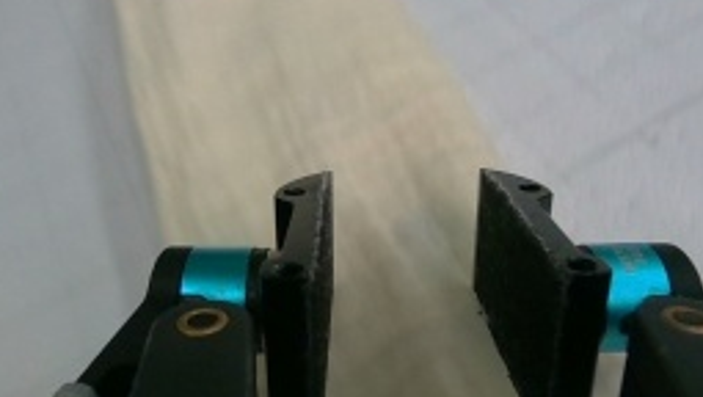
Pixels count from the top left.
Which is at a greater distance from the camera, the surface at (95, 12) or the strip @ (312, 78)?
The surface at (95, 12).

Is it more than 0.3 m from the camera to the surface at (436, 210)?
No.

